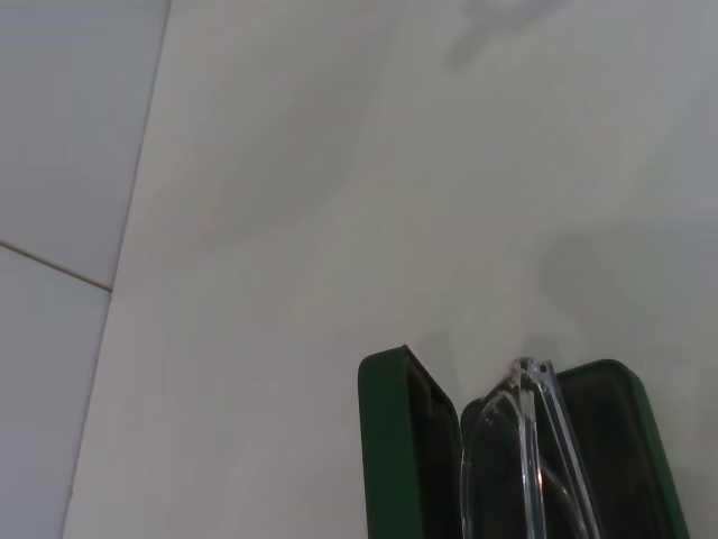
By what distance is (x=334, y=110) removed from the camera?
1.348 feet

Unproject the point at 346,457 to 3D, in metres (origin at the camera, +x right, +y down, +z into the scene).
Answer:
(-0.002, 0.082, 0.305)

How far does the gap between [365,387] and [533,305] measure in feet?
0.31

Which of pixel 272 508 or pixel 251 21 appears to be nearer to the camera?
pixel 272 508

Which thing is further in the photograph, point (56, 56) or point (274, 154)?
point (56, 56)

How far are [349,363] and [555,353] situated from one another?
102 mm

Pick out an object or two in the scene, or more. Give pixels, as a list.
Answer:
- open green glasses case (386, 449)
- clear glasses (528, 449)

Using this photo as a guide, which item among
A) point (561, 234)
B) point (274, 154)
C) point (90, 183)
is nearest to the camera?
point (561, 234)

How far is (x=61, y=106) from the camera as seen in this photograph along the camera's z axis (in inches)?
19.81

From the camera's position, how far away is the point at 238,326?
0.39m

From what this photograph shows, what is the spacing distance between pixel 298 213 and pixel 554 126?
0.15 meters

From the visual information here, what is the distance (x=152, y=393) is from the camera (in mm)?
417

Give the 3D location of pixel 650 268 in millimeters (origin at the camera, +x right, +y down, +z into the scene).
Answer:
(108, -1, 249)

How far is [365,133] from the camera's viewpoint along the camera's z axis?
385 millimetres

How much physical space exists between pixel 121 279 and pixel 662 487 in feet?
1.27

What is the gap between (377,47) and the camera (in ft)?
1.34

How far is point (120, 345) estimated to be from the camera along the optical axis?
0.46m

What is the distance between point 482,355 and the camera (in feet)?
0.92
